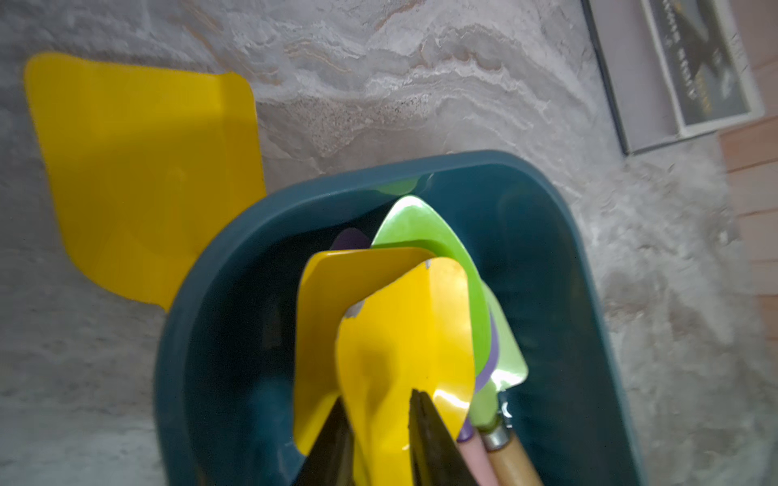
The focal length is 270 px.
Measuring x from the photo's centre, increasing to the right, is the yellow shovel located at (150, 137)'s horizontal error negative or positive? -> Negative.
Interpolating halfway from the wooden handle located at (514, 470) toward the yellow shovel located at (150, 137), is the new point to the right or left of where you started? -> Left.
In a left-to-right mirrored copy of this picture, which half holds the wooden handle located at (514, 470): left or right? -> Left.
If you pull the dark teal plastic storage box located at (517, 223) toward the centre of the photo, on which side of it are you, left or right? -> Left.
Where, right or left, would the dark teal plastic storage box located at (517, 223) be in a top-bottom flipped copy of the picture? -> Right.
